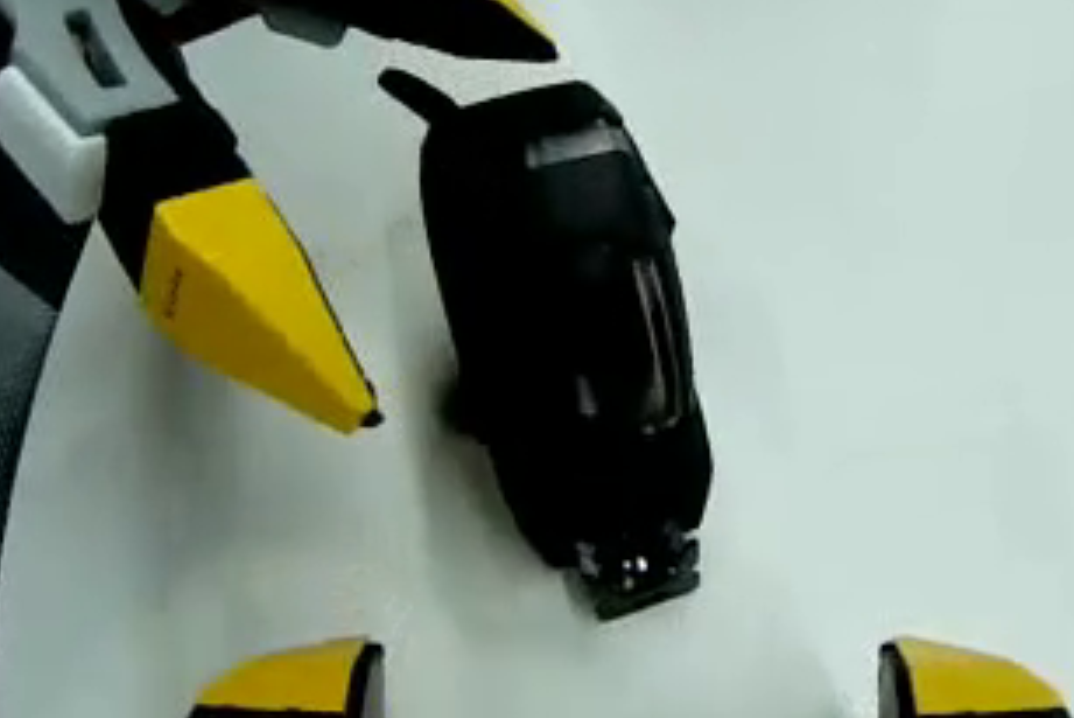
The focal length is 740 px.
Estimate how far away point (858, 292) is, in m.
0.221
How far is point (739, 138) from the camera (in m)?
0.282
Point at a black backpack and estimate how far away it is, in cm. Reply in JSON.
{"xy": [575, 320], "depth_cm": 13.2}
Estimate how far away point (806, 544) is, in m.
0.165
